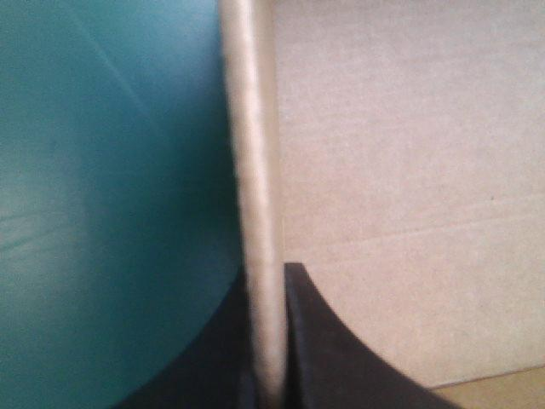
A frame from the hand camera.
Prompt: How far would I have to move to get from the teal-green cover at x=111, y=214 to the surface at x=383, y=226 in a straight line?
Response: The teal-green cover at x=111, y=214 and the surface at x=383, y=226 sit about 11.5 centimeters from each other.

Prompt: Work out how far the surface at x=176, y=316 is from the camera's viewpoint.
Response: The z-distance from the camera to the surface at x=176, y=316 is 18.4 centimeters.

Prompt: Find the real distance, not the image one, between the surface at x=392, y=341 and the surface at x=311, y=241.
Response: Straight-line distance, the surface at x=392, y=341 to the surface at x=311, y=241: 6.2 centimeters.

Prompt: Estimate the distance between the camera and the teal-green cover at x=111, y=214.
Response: Relative to the camera, the teal-green cover at x=111, y=214 sits at a depth of 17.4 centimeters.

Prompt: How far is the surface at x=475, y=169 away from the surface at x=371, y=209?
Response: The surface at x=371, y=209 lies at a distance from the surface at x=475, y=169 of about 4.9 centimeters.

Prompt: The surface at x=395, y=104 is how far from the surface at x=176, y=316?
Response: As the crow flies, the surface at x=176, y=316 to the surface at x=395, y=104 is 13.0 centimeters.

